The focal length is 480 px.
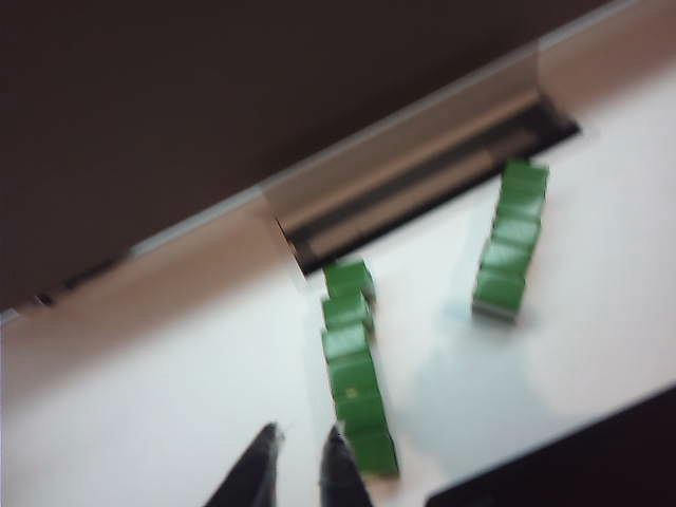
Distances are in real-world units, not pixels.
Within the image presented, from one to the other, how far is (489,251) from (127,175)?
372mm

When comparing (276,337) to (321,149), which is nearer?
(276,337)

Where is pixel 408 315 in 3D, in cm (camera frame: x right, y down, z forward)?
(6.5, 6.4, 51.0)

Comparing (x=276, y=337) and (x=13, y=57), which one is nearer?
(x=13, y=57)

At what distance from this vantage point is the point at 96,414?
52.0 centimetres

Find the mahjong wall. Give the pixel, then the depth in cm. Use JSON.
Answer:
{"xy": [355, 359], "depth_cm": 45.1}

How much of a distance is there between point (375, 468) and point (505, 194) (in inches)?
11.69

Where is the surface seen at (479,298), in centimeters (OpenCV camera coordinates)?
(12.6, 4.2, 45.8)

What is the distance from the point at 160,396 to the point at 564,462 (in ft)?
1.319

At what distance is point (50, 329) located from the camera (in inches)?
22.92

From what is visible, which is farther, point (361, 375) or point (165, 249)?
point (165, 249)

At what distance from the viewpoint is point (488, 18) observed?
0.535m

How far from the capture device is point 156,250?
0.608 m

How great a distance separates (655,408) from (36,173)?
1.947ft

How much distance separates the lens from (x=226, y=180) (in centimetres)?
55.4

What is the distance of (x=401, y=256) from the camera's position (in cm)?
54.3

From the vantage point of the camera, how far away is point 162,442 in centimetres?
49.3

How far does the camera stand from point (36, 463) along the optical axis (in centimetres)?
50.5
